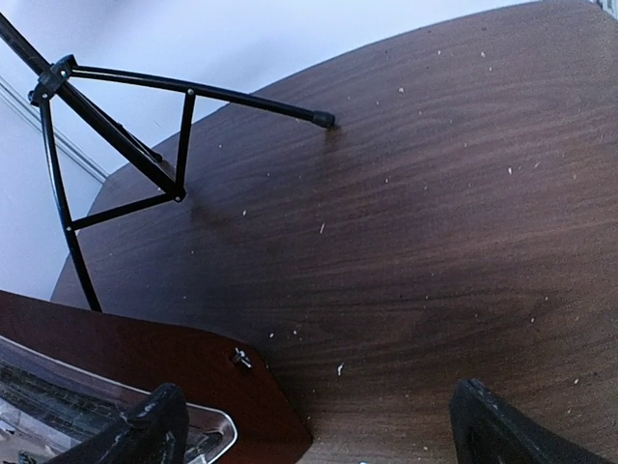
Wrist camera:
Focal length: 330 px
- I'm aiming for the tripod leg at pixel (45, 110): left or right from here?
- left
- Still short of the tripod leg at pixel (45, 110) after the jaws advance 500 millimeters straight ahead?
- no
